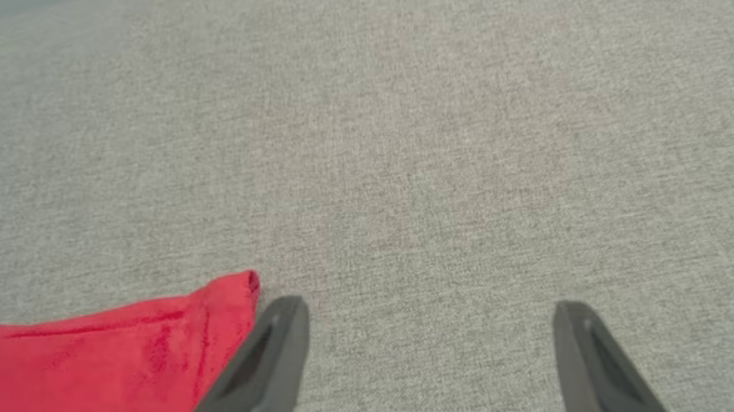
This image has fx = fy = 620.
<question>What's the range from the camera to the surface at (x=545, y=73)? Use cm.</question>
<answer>Around 24.8 cm.</answer>
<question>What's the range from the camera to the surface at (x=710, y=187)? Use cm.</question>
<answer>Around 19.8 cm.</answer>
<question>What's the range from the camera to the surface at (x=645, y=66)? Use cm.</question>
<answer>Around 24.0 cm.</answer>
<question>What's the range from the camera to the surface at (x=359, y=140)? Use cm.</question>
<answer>Around 24.2 cm.</answer>
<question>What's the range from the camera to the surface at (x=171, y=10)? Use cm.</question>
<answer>Around 34.9 cm.</answer>
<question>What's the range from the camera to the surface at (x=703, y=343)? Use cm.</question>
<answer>Around 16.5 cm.</answer>
